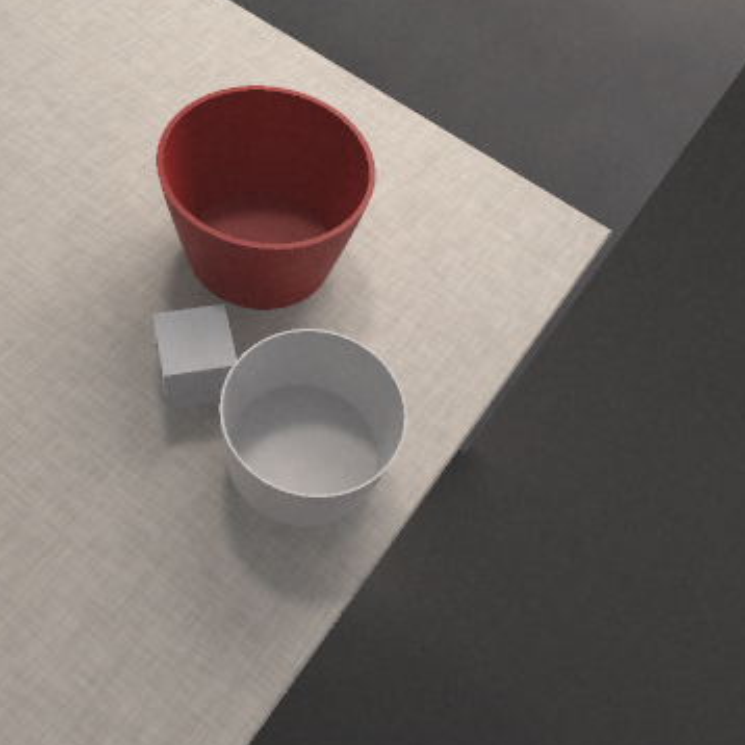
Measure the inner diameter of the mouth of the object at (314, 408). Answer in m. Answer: 0.104 metres
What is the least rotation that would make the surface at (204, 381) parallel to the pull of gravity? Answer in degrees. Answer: 0 deg
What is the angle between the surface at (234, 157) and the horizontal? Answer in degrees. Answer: 79 deg
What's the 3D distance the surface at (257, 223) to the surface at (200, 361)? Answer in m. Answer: 0.151 metres
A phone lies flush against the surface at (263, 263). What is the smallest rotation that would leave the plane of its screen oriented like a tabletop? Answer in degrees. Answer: 81 deg
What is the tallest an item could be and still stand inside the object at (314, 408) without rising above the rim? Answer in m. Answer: 0.060 metres
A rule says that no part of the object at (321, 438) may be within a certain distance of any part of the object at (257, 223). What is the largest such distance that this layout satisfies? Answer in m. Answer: 0.045 metres
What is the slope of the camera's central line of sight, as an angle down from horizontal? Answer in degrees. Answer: 58 deg
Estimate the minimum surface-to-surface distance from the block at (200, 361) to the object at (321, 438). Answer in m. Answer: 0.005 metres
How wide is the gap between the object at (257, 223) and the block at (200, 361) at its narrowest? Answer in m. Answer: 0.022 metres
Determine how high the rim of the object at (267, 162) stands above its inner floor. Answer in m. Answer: 0.082 metres
